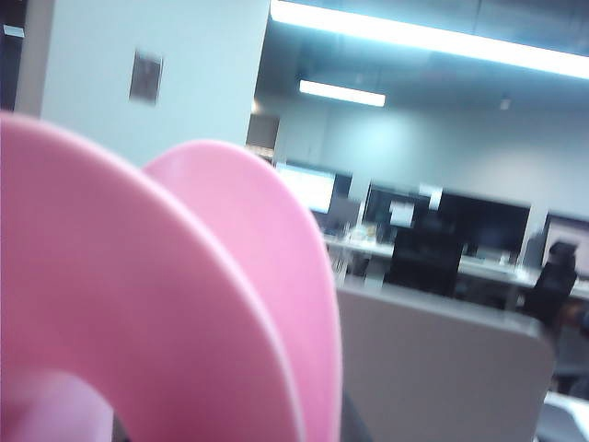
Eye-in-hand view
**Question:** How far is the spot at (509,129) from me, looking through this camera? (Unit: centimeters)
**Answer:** Close to 432.1 cm.

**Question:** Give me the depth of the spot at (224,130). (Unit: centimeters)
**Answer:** Roughly 213.7 cm from the viewpoint.

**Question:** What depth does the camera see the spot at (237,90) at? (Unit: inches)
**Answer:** It's roughly 84.1 in from the lens.

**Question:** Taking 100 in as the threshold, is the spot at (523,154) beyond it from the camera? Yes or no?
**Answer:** yes

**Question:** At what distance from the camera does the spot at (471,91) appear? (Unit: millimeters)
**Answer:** Depth: 4523 mm.

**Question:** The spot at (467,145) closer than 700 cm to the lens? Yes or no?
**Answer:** yes

